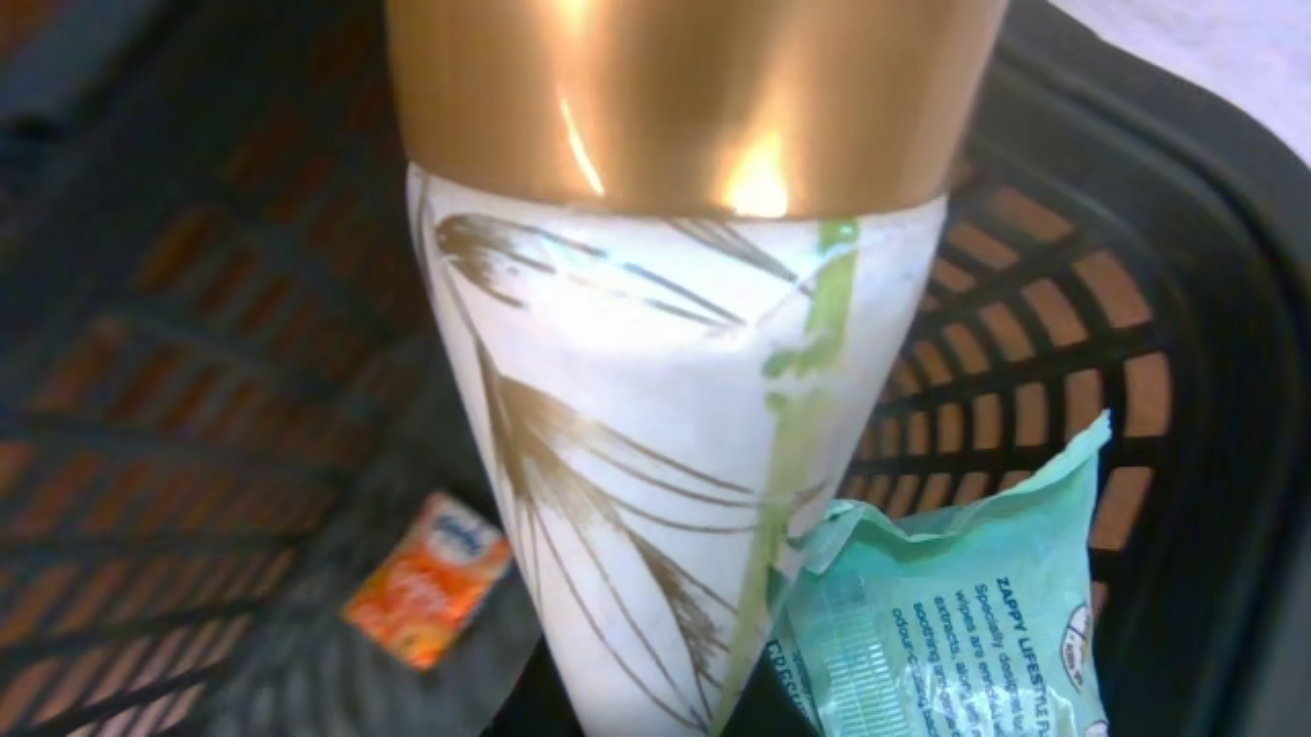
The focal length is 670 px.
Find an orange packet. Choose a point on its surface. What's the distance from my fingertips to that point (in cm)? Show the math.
Where the fingertips would meet: pixel (651, 605), depth ≈ 9.5 cm
Orange packet: pixel (412, 607), depth ≈ 33.7 cm
Ahead = object depth − fingertip depth = 33.7 − 9.5 = 24.2 cm
Right of the fingertips ≈ -12.4 cm
Down from the fingertips ≈ 8.7 cm
Distance = √(ahead² + right² + down²) = √(24.2² + (-12.4)² + 8.7²) = 28.5 cm
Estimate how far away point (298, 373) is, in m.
0.275
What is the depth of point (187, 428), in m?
0.238
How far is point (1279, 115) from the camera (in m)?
0.410
